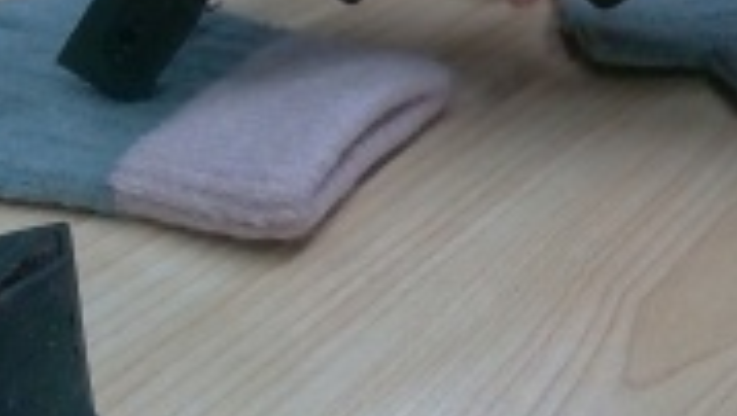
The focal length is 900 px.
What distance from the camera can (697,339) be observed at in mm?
175

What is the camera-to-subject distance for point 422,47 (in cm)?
28.5

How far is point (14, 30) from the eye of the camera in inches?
11.22

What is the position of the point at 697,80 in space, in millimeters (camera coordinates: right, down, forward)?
(99, -38, 261)

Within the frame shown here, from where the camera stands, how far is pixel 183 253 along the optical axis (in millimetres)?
208

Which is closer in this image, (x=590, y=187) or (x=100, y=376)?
(x=100, y=376)

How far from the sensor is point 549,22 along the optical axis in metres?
0.296

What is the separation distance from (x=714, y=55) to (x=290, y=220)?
5.41 inches

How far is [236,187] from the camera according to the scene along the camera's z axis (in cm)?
20.5

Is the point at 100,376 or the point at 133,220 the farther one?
the point at 133,220

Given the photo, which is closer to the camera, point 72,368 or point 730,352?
point 72,368

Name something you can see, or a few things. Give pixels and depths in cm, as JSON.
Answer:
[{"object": "grey fingerless knit glove", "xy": [80, 117], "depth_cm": 24.1}]

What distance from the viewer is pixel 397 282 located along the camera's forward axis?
19.6 cm

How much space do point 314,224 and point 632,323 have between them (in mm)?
73

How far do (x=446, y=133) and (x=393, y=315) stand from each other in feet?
0.239

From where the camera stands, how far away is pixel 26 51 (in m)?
0.273

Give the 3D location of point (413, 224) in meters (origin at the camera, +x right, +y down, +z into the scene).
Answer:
(0.011, 0.004, 0.212)

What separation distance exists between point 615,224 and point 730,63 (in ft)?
0.249
